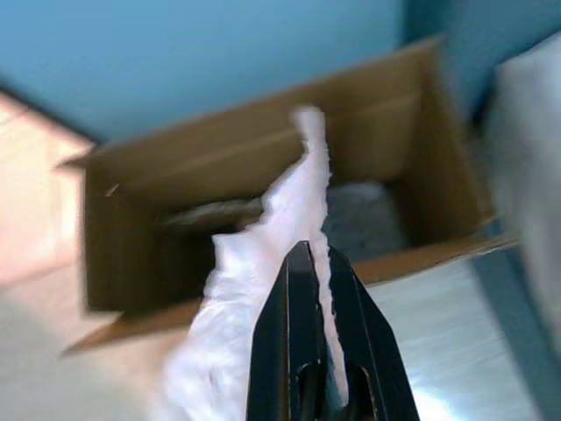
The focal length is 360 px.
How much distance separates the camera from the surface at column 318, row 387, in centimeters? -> 6.7 cm
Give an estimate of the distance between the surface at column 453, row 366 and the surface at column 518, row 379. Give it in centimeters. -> 9.3 cm
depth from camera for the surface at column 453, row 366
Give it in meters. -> 0.583 m
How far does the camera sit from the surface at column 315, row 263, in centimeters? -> 9.0 cm
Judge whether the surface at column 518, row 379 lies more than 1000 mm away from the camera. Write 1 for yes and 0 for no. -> 0
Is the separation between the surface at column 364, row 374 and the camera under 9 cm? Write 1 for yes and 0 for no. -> 1
